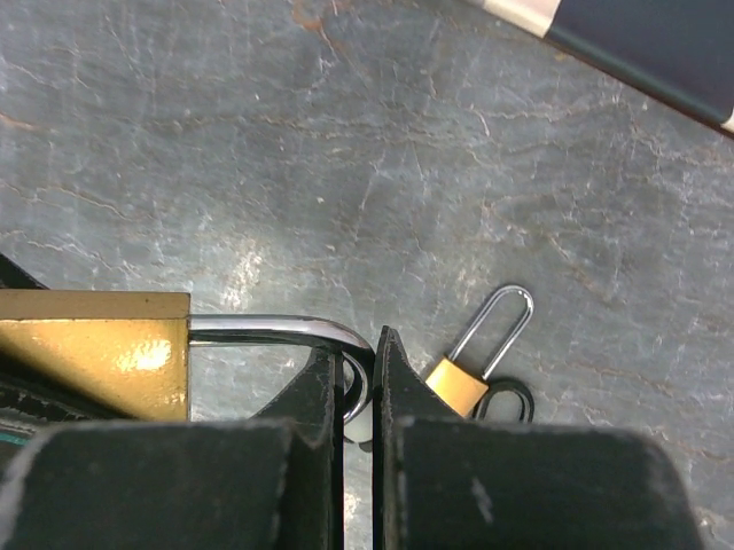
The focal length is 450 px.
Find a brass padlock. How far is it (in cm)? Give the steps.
Position in the image: (460, 390)
Edge pixels: (465, 331), (501, 358)
Apparent size = √((501 − 465)² + (358 − 331)²) = 45 px
True size ≈ 2.5 cm
Distance = focal length × true size ÷ apparent size = 450 × 2.5 ÷ 45 = 25.0 cm
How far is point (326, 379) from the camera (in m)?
0.098
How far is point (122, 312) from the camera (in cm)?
9.3
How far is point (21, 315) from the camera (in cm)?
8.7
